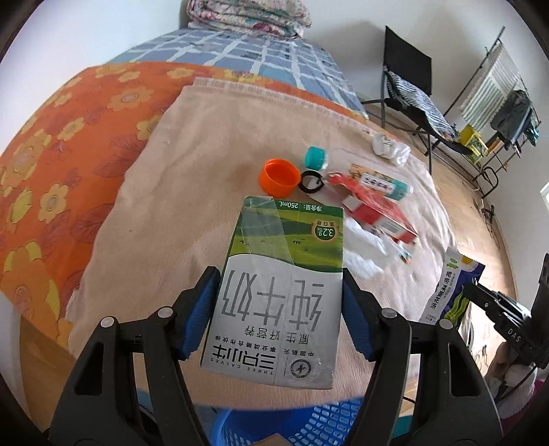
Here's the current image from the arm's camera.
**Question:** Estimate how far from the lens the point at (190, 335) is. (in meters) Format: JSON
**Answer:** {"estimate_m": 0.069}

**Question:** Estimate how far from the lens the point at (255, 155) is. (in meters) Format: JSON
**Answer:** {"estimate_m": 0.287}

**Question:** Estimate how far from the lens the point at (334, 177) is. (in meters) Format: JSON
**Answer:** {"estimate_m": 0.242}

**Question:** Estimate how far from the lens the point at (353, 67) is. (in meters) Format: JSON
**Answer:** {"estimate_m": 1.370}

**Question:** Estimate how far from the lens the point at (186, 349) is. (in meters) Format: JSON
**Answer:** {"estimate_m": 0.062}

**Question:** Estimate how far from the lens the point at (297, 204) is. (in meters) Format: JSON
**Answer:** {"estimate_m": 0.128}

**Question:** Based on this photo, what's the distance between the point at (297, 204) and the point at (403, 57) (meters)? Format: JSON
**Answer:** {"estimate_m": 1.775}

